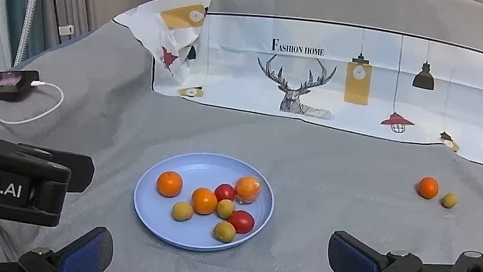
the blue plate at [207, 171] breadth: 19.5 centimetres.
